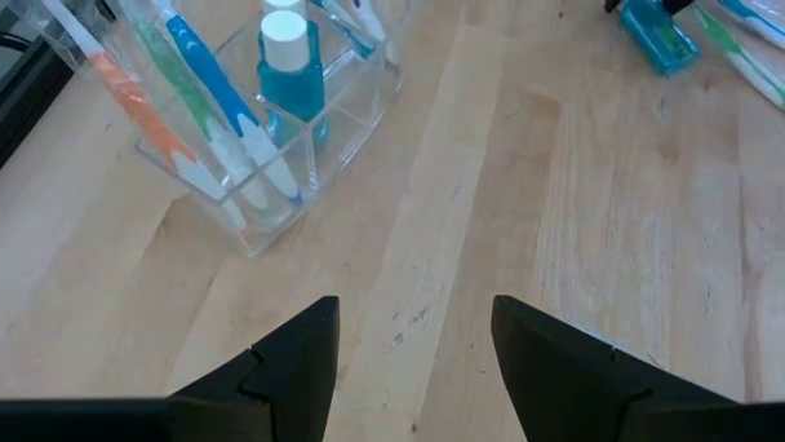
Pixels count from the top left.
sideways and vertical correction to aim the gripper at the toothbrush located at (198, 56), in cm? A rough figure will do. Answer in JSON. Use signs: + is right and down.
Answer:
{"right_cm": -9, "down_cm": -7}
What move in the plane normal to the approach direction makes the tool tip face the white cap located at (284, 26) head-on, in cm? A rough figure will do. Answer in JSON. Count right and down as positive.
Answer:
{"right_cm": -6, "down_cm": -8}
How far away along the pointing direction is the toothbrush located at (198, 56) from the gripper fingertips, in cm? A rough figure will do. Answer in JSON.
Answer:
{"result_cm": 11}
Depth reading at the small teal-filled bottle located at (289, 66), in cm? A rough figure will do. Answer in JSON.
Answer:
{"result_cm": 22}
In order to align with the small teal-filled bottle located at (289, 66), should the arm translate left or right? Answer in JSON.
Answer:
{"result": "left"}
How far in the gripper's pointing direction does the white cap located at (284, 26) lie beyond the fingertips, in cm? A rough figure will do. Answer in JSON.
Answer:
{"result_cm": 13}
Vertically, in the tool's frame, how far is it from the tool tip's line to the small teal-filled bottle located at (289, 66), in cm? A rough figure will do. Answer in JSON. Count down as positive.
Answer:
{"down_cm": -6}
